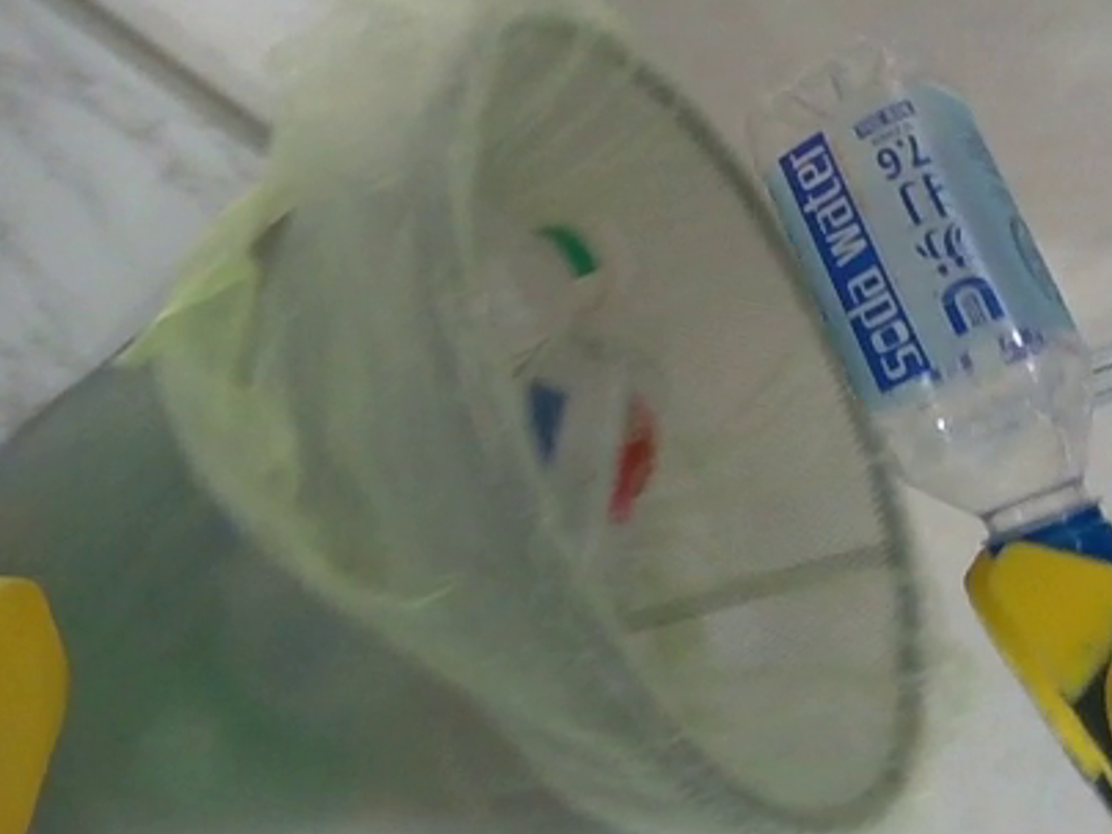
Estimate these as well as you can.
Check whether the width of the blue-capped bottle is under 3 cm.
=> No
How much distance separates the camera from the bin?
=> About 34.3 cm
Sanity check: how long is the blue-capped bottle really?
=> About 14.6 cm
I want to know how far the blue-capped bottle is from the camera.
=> About 28.9 cm
